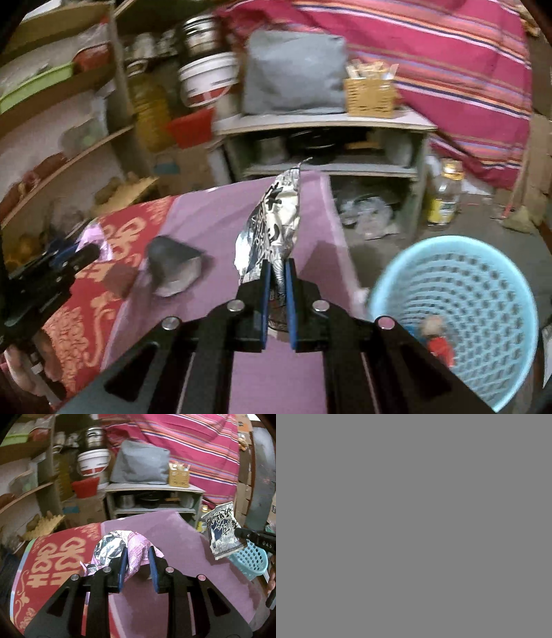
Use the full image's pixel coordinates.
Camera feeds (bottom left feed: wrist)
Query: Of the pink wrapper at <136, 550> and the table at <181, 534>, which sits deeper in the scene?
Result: The table, I'd say.
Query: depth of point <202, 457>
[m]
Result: Maybe 0.842 m.
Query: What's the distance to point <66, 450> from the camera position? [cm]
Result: It's roughly 65.8 cm from the lens.
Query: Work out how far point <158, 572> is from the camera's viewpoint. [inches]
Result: It's roughly 2.8 in from the lens.
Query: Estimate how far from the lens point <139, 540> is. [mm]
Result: 120 mm or so.
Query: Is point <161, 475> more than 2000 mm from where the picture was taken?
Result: no
